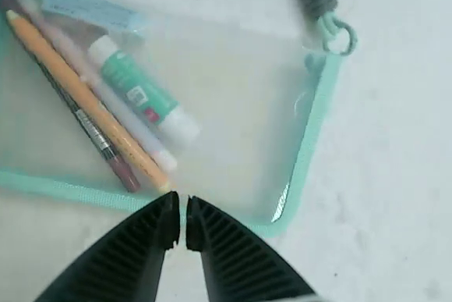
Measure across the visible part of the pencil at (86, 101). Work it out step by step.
Actual size ~ 1.3 cm
Endpoints: (80, 107), (94, 95)
Size in the image = sqrt((94 - 80)**2 + (107 - 95)**2) = 18 px
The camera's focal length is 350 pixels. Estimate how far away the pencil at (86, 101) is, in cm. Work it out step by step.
Distance from the camera = focal length * actual size / size in the image = 350 * 1.3 / 18 = 25.3 cm
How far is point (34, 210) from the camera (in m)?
0.253
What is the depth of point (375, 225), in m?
0.283
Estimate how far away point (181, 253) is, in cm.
26.5
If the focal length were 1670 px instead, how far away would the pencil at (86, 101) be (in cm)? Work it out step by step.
Distance from the camera = focal length * actual size / size in the image = 1670 * 1.3 / 18 = 120.6 cm
